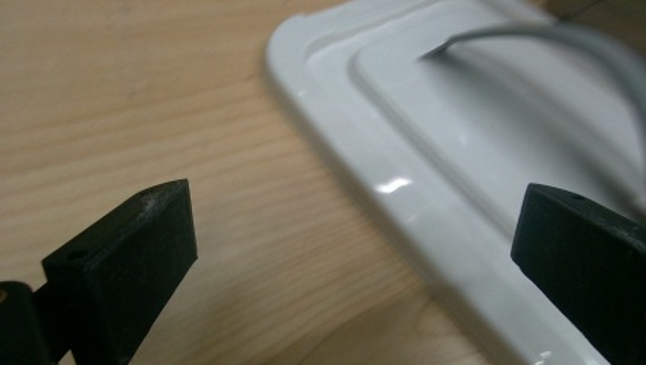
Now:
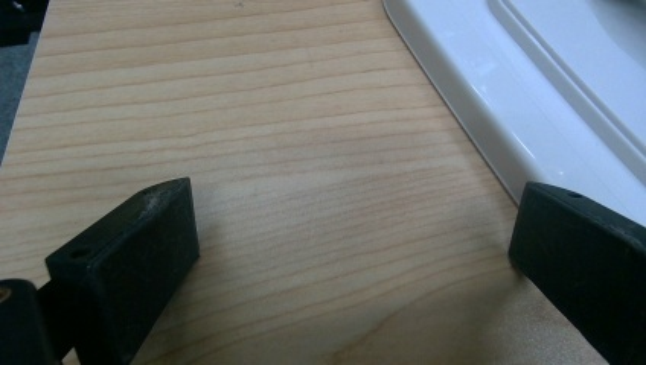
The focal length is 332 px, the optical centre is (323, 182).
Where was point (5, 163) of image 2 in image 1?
out of view
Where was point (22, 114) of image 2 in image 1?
out of view
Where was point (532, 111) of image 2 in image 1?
[391, 165]
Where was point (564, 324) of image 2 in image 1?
[435, 335]
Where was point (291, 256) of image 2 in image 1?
[207, 330]
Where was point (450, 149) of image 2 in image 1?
[333, 205]
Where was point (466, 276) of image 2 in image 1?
[358, 313]
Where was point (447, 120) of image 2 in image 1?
[328, 180]
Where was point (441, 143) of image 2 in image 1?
[325, 201]
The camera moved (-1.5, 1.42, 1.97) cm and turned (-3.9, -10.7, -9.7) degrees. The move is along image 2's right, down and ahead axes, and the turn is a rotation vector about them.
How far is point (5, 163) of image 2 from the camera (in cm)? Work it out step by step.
Same point in image 1: out of view, so can't triangulate
Depth by eye ≈ 11.0 cm
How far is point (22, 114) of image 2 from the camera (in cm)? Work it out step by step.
Same point in image 1: out of view, so can't triangulate
Depth by eye ≈ 11.8 cm
